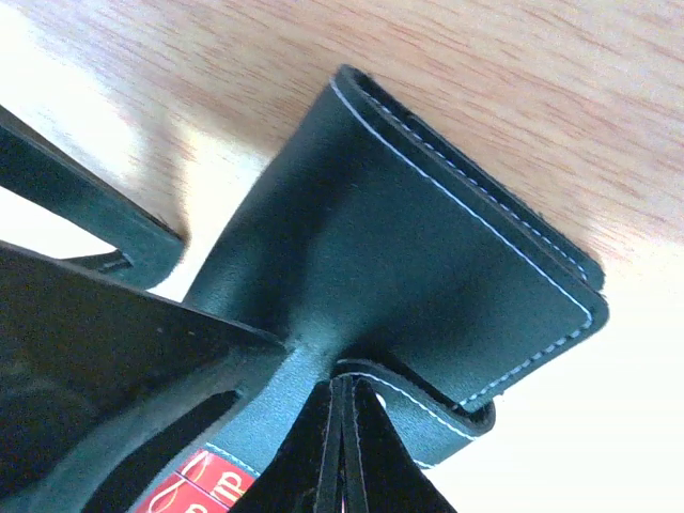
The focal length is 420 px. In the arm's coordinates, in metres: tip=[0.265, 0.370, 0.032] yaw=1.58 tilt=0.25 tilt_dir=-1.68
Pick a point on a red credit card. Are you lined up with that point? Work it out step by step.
Red credit card: at (207, 483)
Where the gripper would land: (363, 339)
Gap right in the image ≈ -0.061 m
Gap up in the image ≈ -0.080 m
Image right, in the arm's axes = (cos(yaw), sin(yaw)) = (cos(1.58), sin(1.58)) = (-0.009, 1.000)
Image up, in the arm's axes = (-sin(yaw), cos(yaw)) = (-1.000, -0.009)
Move = gap right * image right + gap up * image up = -0.061 * (-0.009, 1.000) + (-0.080) * (-1.000, -0.009) = (0.081, -0.060) m
Goal = tip + move = (0.265, 0.370) + (0.081, -0.060) = (0.346, 0.310) m
Distance to move = sqrt(0.081^2 + (-0.060)^2) = 0.101 m
Lined up (within 0.02 m)? 0.101 >= 0.02, so no
